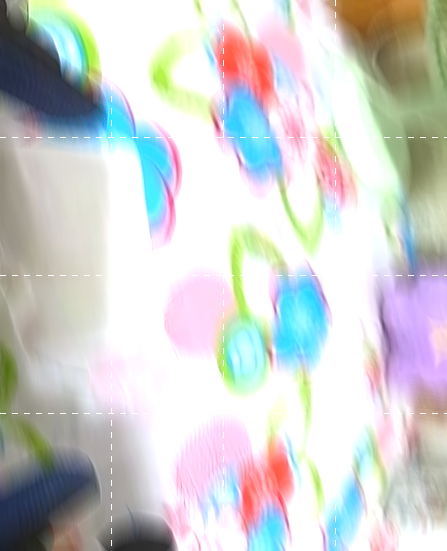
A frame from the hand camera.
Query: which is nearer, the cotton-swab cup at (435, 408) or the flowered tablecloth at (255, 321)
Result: flowered tablecloth
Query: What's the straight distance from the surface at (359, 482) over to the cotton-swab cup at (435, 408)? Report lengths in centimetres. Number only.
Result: 14.0
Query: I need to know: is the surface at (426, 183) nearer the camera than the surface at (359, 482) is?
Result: No
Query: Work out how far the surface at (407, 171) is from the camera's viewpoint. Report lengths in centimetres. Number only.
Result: 45.5
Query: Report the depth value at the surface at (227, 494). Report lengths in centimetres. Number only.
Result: 23.3
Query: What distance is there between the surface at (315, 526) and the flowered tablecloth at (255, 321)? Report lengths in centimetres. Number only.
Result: 20.5
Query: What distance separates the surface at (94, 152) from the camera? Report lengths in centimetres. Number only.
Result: 16.4
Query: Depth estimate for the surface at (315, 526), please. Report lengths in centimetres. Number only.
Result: 30.8
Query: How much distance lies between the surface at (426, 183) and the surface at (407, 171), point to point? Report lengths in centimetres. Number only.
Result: 5.7
